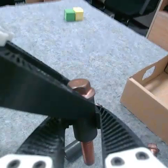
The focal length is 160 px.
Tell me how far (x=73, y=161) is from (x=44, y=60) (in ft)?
0.790

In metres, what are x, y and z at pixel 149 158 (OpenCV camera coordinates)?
(0.031, 0.036, 0.075)

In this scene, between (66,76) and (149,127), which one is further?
(66,76)

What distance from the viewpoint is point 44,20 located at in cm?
53.7

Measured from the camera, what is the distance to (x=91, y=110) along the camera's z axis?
0.117 meters

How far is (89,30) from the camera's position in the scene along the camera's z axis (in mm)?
519

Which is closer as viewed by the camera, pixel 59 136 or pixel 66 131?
pixel 59 136

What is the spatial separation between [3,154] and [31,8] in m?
0.527

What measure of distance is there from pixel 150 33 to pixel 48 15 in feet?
2.530

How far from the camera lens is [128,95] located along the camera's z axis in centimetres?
28.6

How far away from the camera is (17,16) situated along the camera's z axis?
538 mm

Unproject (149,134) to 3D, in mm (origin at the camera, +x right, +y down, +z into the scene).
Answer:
(113, 87, 269)

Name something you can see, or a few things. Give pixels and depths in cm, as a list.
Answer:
- copper bolt (81, 88): 11.2 cm
- black sleeve (85, 128): 12.3 cm

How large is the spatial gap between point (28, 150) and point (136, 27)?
1878 mm

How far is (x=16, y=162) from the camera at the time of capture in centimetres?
7.7

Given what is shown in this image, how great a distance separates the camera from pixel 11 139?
245 mm

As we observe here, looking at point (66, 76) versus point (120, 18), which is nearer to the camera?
point (66, 76)

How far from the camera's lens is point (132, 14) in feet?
4.540
